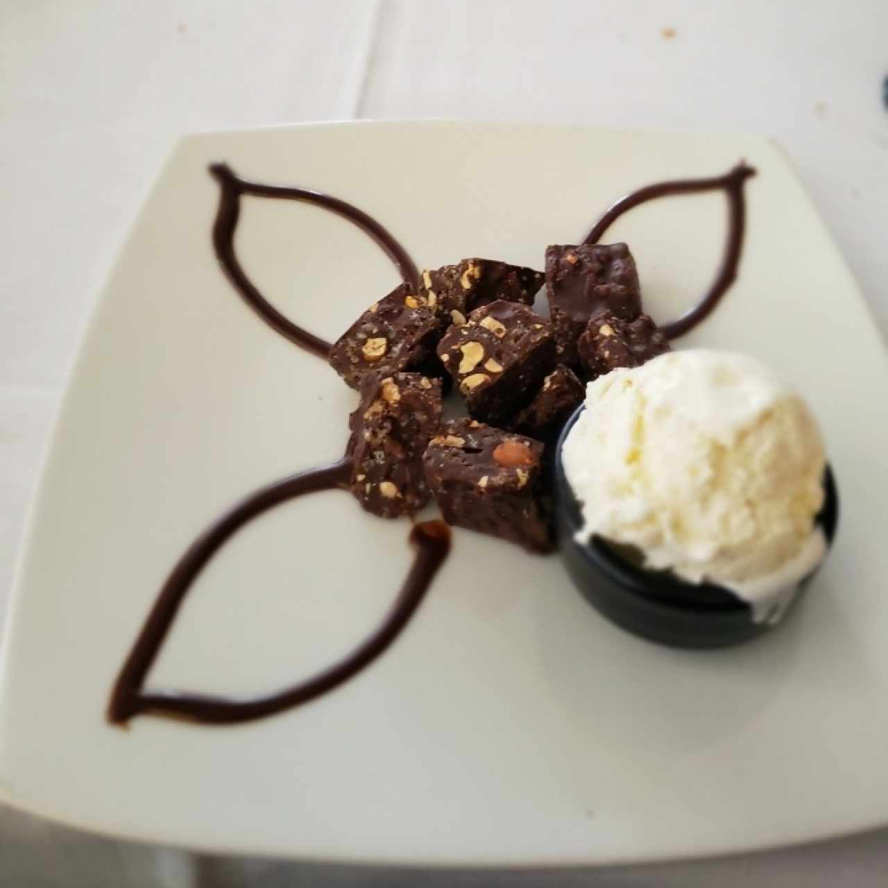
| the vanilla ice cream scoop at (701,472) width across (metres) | 0.067 |
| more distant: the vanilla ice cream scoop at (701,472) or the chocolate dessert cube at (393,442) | chocolate dessert cube |
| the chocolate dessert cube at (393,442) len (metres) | 0.040 |
